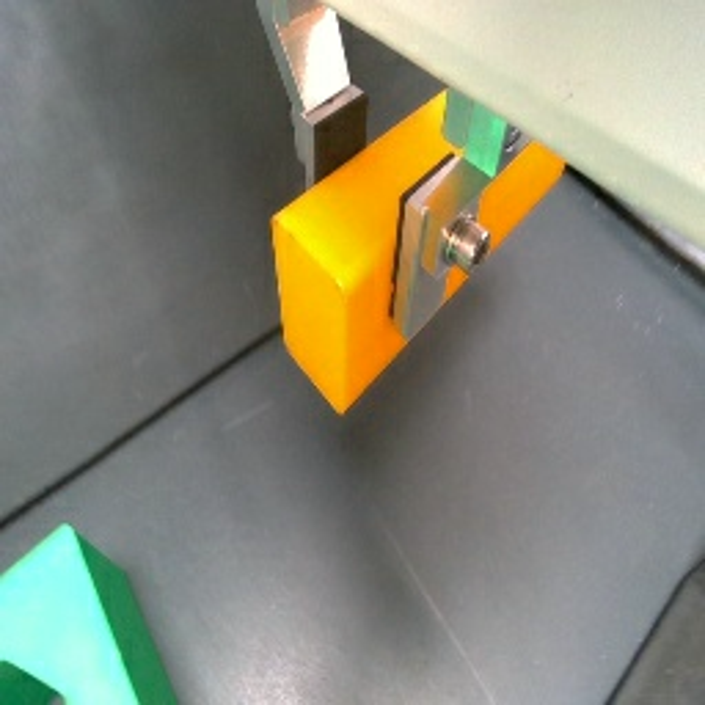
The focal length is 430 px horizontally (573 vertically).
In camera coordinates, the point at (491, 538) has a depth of 21.2cm.
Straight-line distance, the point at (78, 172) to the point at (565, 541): 27.3cm.
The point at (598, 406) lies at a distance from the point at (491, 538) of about 9.3cm.
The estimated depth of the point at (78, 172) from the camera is 20.5cm.
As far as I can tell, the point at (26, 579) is 15.3cm from the camera.
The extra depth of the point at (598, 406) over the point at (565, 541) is 3.4cm.
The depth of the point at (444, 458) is 23.1cm.
